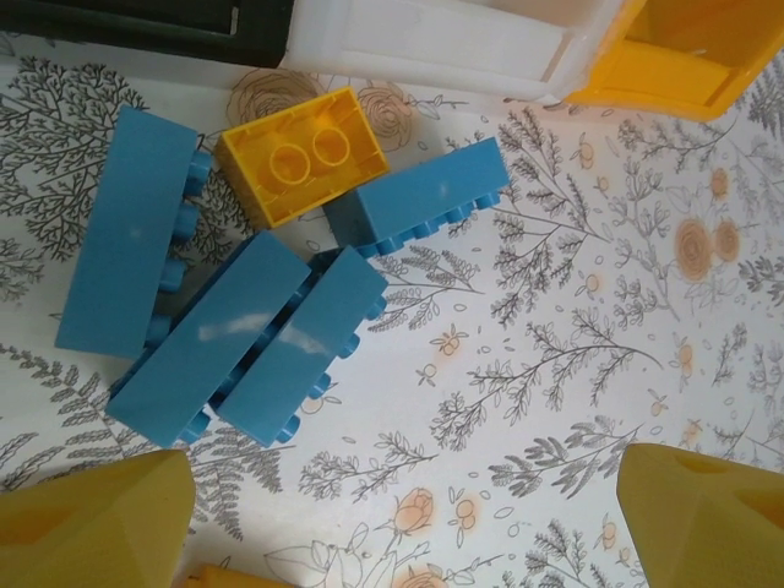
Please indicate whether the orange-yellow lego seen at (292, 159) is to the left or right of the robot's gripper in the image. Answer: left
Is the long blue lego seen at (153, 165) placed to the left of the hand? Return a boolean. Answer: true
Hey, if I want the gripper to keep clear of the orange-yellow lego seen at (292, 159), should it head down or up in the picture? Answer: down
